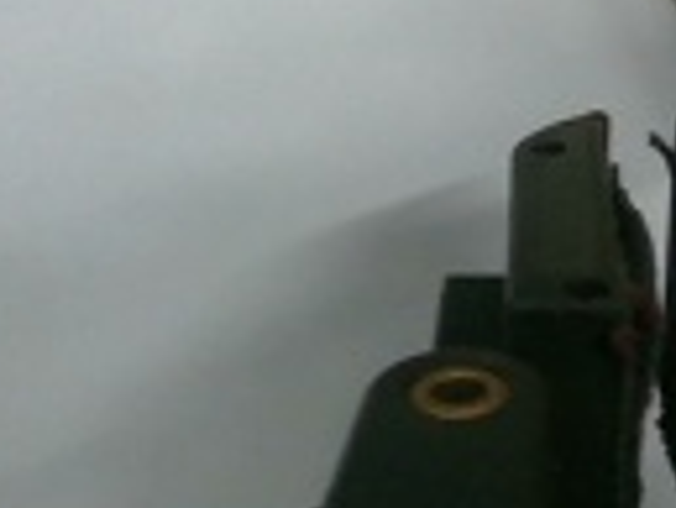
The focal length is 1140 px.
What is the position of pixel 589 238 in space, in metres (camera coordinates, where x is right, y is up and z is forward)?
(0.020, 0.001, 0.087)

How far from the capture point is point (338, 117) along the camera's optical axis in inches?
6.52

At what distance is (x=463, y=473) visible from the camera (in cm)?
6.6

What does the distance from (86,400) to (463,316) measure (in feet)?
0.252

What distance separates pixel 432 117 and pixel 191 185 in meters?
0.035

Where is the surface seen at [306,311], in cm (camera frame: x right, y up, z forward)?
(-0.3, -0.7, 15.4)

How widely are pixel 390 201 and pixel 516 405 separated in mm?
90

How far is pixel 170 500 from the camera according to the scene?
0.479 ft

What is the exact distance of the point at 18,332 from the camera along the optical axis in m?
0.156

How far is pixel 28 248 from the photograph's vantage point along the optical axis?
0.160 metres

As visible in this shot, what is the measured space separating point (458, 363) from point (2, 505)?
0.089m

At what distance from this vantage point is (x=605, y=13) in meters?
0.168

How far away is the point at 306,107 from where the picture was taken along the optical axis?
16.7 cm

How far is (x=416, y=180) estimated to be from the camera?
16.1cm

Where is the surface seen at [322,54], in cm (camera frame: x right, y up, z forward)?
(-0.2, 3.0, 17.0)

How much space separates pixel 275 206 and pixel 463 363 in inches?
3.43

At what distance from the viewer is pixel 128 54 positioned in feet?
0.562
